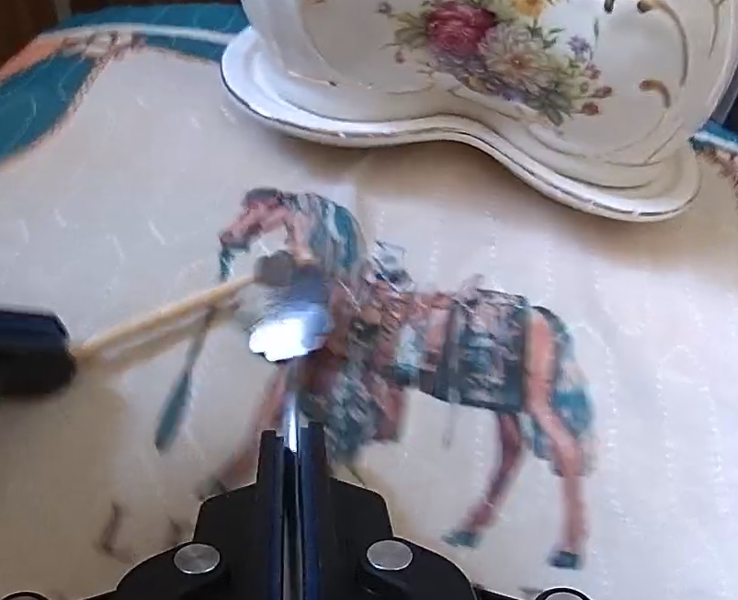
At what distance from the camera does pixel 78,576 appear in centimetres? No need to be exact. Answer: 11
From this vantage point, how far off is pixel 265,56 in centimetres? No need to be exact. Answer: 19
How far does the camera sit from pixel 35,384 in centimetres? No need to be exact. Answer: 13
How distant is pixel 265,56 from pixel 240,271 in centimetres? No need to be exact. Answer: 8
